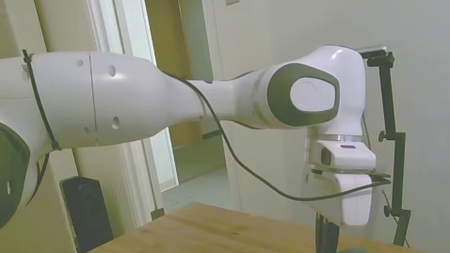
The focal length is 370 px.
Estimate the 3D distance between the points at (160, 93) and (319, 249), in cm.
34.8
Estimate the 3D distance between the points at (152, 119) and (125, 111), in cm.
3.5
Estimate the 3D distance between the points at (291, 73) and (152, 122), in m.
0.190
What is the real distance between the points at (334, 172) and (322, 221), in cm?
11.4
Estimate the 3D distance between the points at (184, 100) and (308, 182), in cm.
25.5
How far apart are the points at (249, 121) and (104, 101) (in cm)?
25.0
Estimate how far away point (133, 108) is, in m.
0.408
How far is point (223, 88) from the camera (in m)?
0.579
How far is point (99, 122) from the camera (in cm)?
39.9
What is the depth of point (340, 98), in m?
0.521
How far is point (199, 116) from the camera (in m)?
0.563
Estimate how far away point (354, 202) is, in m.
0.489
